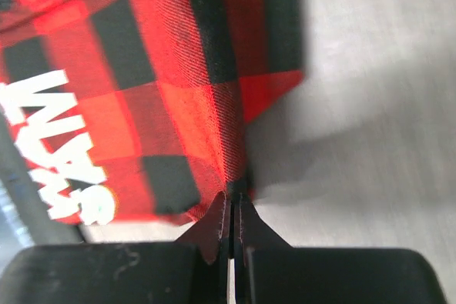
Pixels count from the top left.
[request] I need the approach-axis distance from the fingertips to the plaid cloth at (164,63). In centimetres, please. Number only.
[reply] 5.2
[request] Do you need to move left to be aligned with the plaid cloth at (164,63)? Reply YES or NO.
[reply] YES.
